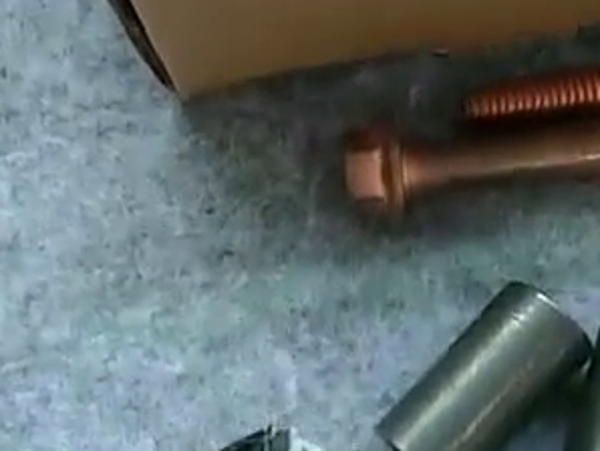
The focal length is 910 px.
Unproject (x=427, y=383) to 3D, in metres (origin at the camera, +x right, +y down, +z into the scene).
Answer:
(0.020, 0.025, 0.140)

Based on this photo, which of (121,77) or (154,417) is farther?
(121,77)

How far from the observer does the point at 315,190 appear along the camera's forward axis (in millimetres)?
167

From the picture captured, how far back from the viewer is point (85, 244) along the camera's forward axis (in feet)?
0.553

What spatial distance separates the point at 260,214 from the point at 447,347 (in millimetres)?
44

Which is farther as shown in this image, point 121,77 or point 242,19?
point 121,77

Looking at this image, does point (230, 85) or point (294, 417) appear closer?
point (294, 417)

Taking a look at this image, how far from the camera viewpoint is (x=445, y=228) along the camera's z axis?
0.530 ft

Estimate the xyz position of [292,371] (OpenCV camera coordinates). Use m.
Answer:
(-0.001, 0.025, 0.156)

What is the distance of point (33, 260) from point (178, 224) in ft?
0.091

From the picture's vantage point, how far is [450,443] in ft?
0.443

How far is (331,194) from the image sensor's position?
166 millimetres

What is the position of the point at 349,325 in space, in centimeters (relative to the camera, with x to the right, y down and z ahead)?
(0.9, 1.7, 15.8)

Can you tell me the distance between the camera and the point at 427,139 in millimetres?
168

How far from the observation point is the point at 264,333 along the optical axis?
159mm

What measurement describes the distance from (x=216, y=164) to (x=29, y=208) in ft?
0.118

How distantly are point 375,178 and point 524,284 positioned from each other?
3.0cm

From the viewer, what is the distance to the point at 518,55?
17.1 cm

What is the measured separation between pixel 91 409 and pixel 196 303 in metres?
0.026

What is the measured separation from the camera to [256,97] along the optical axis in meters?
0.175

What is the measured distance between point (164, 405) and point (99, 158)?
49 mm
